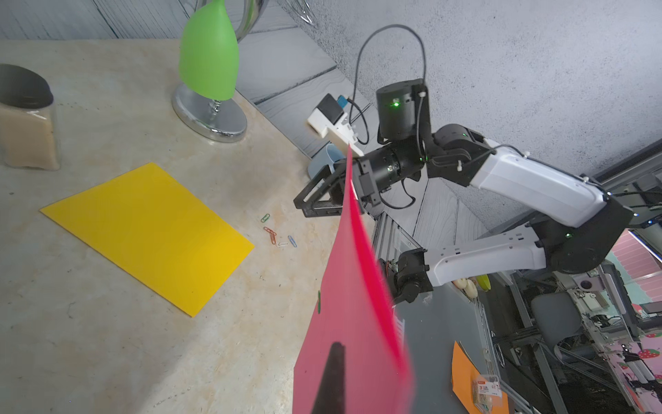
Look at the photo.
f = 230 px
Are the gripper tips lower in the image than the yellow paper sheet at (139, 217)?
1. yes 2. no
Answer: 1. yes
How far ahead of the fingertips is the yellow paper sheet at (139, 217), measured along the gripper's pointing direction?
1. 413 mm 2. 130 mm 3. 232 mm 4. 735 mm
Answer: 3. 232 mm
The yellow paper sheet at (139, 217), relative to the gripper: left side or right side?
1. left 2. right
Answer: 1. left
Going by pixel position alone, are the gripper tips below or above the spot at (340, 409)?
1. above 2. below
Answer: 1. above
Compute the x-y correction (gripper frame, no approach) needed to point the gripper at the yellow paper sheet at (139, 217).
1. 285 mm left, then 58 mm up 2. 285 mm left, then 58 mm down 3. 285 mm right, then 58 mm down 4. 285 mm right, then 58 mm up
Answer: 2. 285 mm left, then 58 mm down
